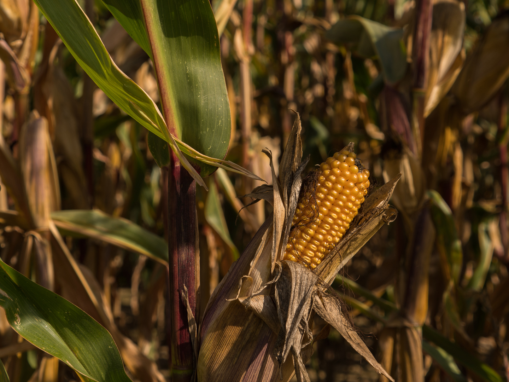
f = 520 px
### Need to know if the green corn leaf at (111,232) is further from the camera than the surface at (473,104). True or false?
False.

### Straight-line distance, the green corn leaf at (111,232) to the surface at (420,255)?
About 425 mm, straight-line.

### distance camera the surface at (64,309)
About 485 mm.

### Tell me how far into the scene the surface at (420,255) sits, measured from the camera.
Approximately 729 mm.

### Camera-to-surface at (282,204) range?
Estimated at 475 mm.

